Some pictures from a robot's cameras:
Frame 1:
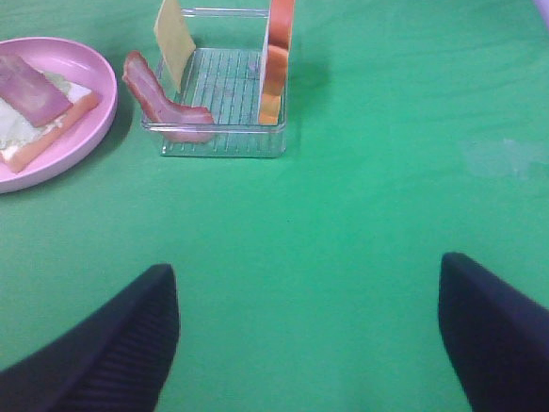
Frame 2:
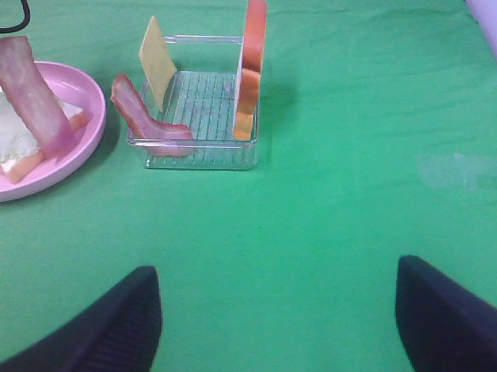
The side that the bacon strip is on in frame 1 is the left.
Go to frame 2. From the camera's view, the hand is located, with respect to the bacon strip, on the right.
